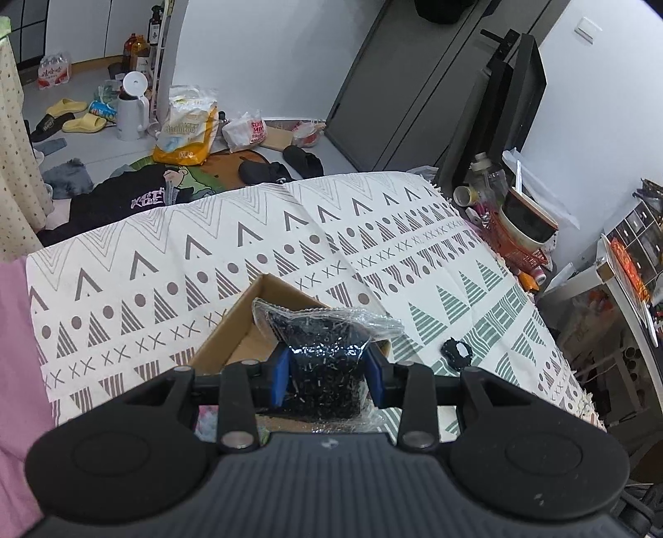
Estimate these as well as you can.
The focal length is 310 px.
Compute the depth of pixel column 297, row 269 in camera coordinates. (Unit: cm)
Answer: 43.4 cm
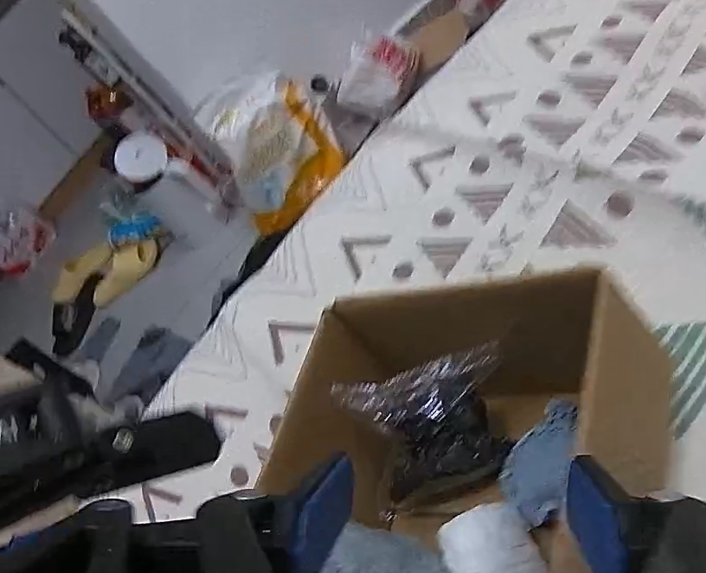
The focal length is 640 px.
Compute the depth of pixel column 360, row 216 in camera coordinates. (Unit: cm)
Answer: 49.1 cm
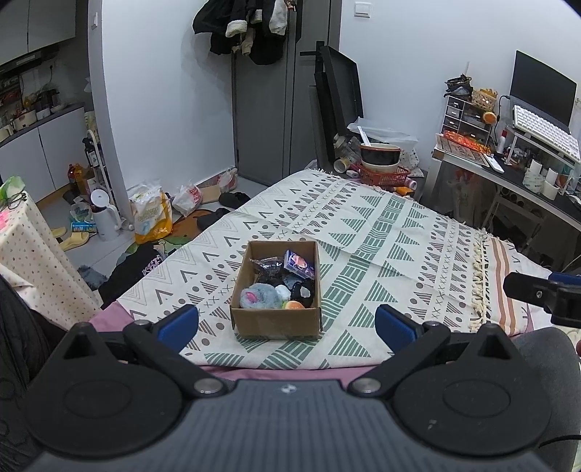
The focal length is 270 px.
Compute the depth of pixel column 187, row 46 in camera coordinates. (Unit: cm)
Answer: 117.4 cm
